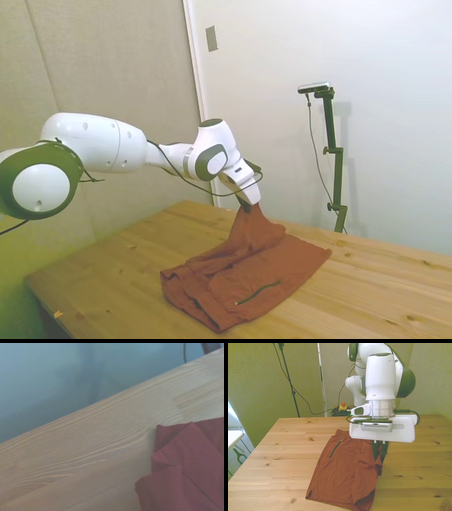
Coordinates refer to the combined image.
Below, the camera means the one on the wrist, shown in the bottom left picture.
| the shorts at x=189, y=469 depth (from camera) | 26.2 cm |
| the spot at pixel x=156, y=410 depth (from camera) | 30.8 cm |
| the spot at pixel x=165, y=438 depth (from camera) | 28.5 cm |
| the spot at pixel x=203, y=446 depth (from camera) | 27.2 cm |
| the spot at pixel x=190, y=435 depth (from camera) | 28.0 cm |
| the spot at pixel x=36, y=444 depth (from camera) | 31.6 cm |
